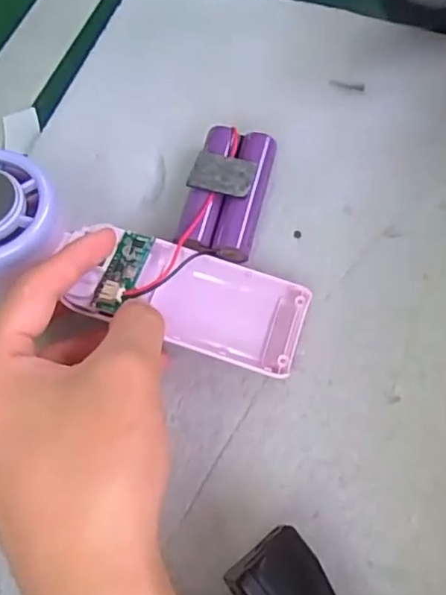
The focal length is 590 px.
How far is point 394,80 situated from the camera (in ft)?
0.994

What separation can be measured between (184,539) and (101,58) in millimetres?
253

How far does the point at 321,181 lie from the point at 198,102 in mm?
84

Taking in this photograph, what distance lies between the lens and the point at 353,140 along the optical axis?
0.979 ft

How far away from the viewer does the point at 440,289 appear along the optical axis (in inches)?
10.27

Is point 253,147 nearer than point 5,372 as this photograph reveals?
No

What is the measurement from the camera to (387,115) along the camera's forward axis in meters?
0.298

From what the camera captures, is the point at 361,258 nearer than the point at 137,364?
No

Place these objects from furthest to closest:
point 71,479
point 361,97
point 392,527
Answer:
point 361,97 → point 392,527 → point 71,479

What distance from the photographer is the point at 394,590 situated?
0.739 feet

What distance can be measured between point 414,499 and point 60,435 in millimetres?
139

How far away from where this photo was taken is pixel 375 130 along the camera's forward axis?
297 millimetres

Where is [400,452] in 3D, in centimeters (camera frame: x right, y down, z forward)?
(7.3, 6.1, 24.0)

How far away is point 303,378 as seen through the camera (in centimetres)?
25.8

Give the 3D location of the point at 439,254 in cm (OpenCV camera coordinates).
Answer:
(10.2, -2.1, 26.6)

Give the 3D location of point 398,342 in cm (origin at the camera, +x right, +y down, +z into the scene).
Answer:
(7.8, 1.9, 25.7)

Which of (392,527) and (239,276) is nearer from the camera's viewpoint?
(392,527)

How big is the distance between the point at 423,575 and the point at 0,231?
209 mm

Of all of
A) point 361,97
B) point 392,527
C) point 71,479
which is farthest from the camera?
point 361,97

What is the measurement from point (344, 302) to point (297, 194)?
2.44 inches

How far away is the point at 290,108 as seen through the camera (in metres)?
0.309

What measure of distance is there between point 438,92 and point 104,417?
0.238 m

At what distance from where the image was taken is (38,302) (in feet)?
0.711
